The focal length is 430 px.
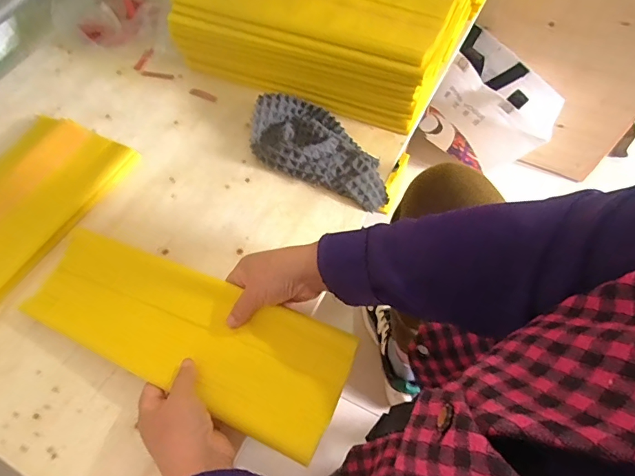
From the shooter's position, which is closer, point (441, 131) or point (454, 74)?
point (454, 74)

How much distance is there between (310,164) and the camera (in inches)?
21.69

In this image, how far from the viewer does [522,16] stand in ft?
2.694

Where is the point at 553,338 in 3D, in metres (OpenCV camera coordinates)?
(0.134, 0.057, 0.243)

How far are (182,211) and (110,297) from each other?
5.47 inches

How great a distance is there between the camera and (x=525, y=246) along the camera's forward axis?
324 mm

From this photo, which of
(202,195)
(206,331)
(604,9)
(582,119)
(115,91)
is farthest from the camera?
(582,119)

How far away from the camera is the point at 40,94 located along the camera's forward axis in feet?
2.208

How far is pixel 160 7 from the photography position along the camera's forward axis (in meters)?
0.700

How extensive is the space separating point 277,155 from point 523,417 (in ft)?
1.419

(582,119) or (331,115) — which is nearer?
(331,115)

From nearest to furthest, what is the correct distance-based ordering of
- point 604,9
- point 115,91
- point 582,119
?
point 115,91 < point 604,9 < point 582,119

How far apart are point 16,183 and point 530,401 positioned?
2.154ft

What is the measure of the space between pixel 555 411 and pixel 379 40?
44.4 cm

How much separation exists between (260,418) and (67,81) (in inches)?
24.58

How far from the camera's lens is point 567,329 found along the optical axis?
24.2 cm

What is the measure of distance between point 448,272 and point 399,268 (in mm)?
39

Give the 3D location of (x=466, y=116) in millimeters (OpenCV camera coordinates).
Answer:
(326, -266, 933)

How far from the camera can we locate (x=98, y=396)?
0.443 m

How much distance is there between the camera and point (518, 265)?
32.5 cm

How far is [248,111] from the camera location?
24.58 inches

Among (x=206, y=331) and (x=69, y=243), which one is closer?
(x=206, y=331)

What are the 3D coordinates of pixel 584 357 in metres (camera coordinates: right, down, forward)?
(0.134, 0.060, 0.214)
